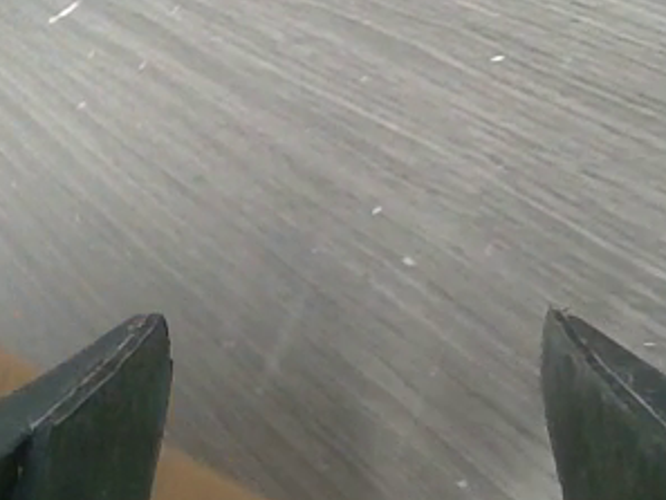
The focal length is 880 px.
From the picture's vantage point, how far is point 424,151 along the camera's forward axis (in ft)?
0.86

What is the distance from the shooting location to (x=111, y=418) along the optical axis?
118 mm

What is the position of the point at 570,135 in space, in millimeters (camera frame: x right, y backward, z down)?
(63, -231, -30)

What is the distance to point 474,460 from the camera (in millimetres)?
229

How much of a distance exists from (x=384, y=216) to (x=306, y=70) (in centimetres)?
6.8

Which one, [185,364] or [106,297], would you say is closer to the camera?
[185,364]

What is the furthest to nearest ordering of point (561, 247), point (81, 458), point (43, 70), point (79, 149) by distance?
point (43, 70) > point (79, 149) > point (561, 247) > point (81, 458)

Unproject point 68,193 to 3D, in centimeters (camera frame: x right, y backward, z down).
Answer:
(-11.5, -38.6, -2.5)

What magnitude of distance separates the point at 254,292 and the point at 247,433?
1.81 inches

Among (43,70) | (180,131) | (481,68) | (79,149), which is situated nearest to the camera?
(481,68)

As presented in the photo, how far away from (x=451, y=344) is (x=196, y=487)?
0.08 metres

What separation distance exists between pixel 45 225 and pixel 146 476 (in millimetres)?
277

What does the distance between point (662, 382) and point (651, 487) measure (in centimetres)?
1.9

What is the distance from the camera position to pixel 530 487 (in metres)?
0.22

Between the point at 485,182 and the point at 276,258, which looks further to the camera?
the point at 276,258

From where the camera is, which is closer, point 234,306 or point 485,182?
point 485,182

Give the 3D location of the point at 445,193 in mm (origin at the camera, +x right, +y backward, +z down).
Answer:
(32, -253, -16)

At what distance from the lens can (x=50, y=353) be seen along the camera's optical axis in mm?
367

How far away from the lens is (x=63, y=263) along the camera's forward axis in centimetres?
37.4

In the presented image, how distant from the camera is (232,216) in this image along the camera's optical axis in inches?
12.26

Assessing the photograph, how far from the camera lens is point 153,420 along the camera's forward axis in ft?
0.46

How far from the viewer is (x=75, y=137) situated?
0.39 m

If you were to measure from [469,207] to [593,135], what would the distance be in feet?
0.13
